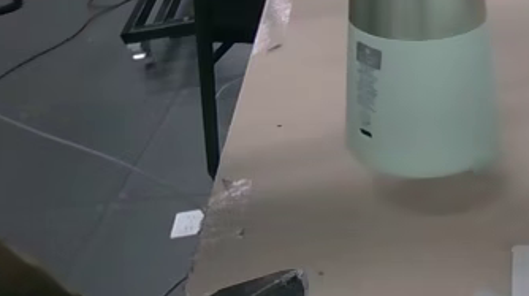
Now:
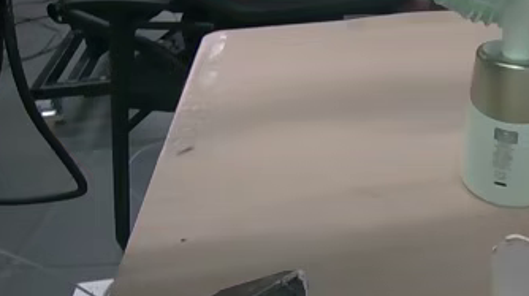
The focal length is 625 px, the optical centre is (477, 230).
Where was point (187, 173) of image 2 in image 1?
[277, 70]
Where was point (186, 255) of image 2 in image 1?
[282, 141]
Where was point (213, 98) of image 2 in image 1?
[295, 3]
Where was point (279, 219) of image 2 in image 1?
hidden
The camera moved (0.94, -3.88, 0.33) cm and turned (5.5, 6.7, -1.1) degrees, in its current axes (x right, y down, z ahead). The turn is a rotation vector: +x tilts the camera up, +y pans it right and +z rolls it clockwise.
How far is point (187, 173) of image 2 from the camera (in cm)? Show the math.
In image 1: (277, 70)
Lens distortion: small
Corrected for the turn = (277, 70) rotated by (-5.5, -6.7, 1.1) degrees = (201, 122)
Shift in y = 122 − 173 = -51 px
Pixels from centre = 122 − 230 = -108 px
Depth = (focal length × move down − pixels from centre × move ahead) ÷ shift = (625 × (-3.88) − (-108) × 0.33) ÷ (-51) = (-2425 − (-35.64)) ÷ (-51) = -2389.36 ÷ (-51) = 46.9 cm
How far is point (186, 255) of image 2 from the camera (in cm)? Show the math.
In image 1: (282, 141)
Lens distortion: small
Corrected for the turn = (282, 141) rotated by (-5.5, -6.7, 1.1) degrees = (202, 194)
Shift in y = 194 − 255 = -61 px
Pixels from centre = 194 − 230 = -36 px
Depth = (focal length × move down − pixels from centre × move ahead) ÷ shift = (625 × (-3.88) − (-36) × 0.33) ÷ (-61) = (-2425 − (-11.88)) ÷ (-61) = -2413.12 ÷ (-61) = 39.6 cm
